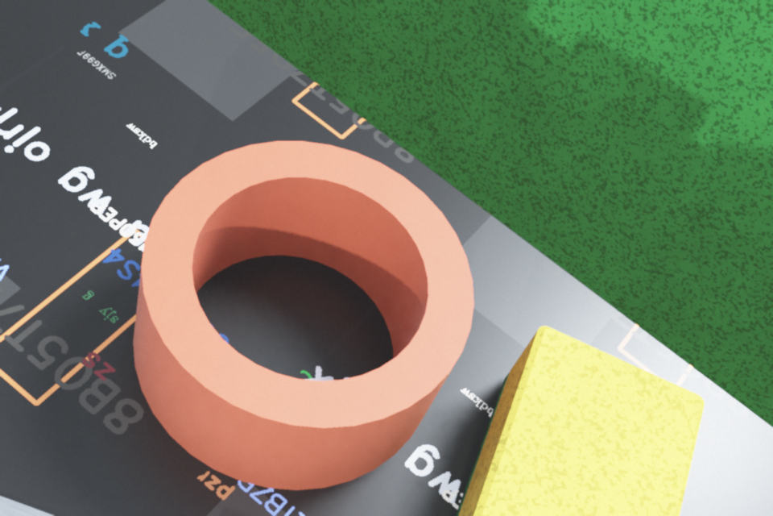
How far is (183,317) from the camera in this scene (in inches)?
13.83

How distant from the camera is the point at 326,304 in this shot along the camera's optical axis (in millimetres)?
423

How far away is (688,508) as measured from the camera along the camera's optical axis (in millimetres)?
411

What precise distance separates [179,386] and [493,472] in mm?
99

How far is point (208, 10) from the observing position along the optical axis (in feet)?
1.600

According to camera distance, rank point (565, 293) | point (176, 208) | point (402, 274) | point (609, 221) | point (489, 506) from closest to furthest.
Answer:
point (489, 506)
point (176, 208)
point (402, 274)
point (565, 293)
point (609, 221)

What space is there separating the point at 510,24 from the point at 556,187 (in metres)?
0.117

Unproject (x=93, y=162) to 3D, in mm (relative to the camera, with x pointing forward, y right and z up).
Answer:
(433, -109, 35)

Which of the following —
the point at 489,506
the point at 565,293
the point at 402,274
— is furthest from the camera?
the point at 565,293

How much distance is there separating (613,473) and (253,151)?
0.158m

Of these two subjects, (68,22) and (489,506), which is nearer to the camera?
(489,506)

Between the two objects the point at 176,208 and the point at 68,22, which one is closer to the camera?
the point at 176,208

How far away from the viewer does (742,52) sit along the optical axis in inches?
24.03

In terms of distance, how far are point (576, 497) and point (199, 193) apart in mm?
153

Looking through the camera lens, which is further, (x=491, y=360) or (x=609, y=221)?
(x=609, y=221)

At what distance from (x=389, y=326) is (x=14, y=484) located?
0.139 metres

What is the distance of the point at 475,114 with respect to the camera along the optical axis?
29.95 inches

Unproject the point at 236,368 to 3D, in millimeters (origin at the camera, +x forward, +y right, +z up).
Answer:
(346, -45, -33)

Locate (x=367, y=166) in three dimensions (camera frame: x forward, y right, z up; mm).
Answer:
(400, -6, 31)

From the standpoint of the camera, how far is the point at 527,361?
1.257ft

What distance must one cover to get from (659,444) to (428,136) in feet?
1.489

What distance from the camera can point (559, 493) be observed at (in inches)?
14.08

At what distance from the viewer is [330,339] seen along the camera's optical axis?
415 mm
